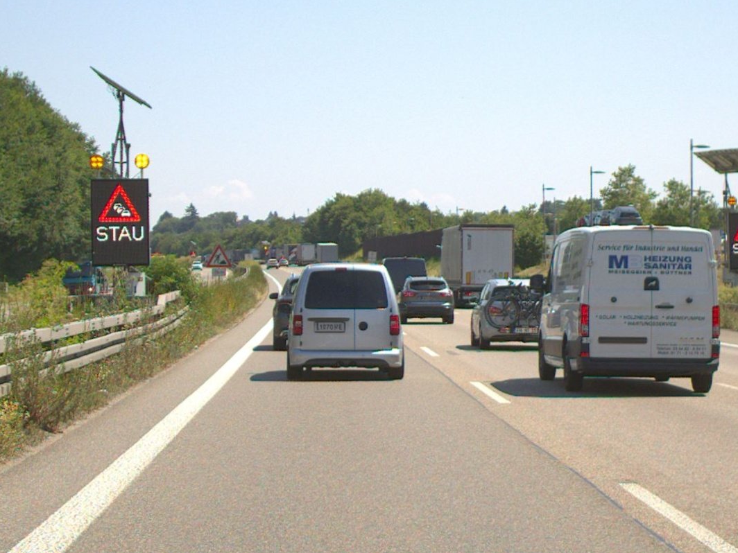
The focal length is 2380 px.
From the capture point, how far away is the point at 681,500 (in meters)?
16.4

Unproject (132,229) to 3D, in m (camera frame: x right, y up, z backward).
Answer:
(-5.60, 1.09, -56.27)

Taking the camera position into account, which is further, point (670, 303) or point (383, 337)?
point (383, 337)

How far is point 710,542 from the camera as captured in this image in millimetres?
13784

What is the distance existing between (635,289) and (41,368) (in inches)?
408

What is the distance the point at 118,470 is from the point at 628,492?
13.7 ft

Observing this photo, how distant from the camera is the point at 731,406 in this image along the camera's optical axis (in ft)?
93.5

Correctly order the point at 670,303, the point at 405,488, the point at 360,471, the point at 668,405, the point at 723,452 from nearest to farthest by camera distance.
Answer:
the point at 405,488 < the point at 360,471 < the point at 723,452 < the point at 668,405 < the point at 670,303

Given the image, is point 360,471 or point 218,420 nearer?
point 360,471

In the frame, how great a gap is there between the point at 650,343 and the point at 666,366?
38 centimetres

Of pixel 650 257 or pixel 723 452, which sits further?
pixel 650 257

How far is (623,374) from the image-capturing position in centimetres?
3206

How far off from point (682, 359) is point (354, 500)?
1518 cm

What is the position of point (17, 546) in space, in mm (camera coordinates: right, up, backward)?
(-2002, -1530, -13516)

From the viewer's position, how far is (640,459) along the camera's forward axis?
19.9m

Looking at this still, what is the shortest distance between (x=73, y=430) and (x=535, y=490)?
7220 millimetres

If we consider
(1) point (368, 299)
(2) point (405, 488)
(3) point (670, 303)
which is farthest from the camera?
(1) point (368, 299)

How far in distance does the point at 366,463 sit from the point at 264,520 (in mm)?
4538

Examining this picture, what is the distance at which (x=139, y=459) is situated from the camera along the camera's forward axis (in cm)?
1952

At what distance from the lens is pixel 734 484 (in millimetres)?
17837

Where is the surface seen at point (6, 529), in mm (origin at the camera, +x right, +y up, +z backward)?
(-2194, -1525, -14350)

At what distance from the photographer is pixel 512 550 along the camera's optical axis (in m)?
13.3

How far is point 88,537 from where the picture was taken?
13972 mm
